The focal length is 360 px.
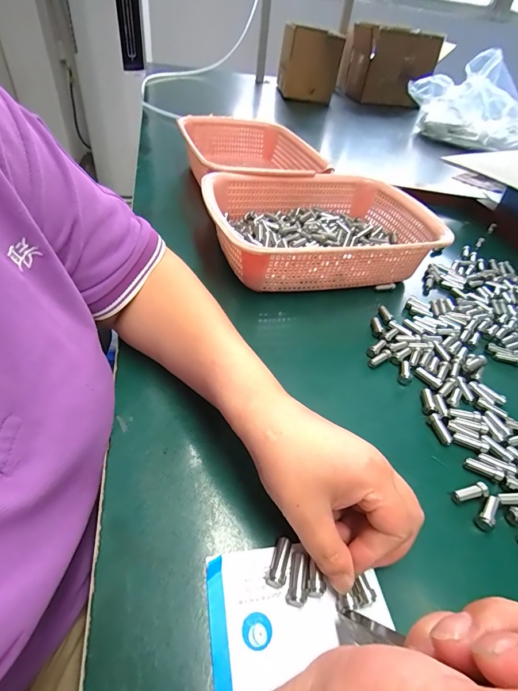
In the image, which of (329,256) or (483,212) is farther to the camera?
(483,212)

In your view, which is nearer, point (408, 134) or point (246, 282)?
point (246, 282)

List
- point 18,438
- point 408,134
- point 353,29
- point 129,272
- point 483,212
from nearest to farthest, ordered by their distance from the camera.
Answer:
1. point 18,438
2. point 129,272
3. point 483,212
4. point 408,134
5. point 353,29

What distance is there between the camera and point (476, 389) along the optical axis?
346mm

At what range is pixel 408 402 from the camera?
1.110ft

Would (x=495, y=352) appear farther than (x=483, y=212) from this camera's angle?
No

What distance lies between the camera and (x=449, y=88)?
1159 millimetres

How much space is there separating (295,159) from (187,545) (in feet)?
2.364

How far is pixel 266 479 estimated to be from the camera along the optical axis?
0.212 metres

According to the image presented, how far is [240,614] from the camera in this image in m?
0.203

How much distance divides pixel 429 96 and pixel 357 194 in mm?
930

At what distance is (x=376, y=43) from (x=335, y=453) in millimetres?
1918

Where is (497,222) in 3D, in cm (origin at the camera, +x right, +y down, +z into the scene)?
(43.4, -22.3, 65.5)

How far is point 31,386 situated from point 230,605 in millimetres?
171

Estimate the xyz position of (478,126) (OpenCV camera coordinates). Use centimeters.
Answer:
(69.5, -69.2, 114.1)

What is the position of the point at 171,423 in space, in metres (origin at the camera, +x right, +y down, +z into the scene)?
(-0.071, 0.063, 0.285)

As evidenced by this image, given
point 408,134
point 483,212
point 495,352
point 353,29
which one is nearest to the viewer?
point 495,352

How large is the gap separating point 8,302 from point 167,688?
216 mm

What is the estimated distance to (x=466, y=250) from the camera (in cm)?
56.1

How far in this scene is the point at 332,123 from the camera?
4.423 feet

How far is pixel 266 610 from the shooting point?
8.10 inches

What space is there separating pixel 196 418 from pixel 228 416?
6.7 centimetres

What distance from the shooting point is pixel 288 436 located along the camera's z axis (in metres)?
0.211
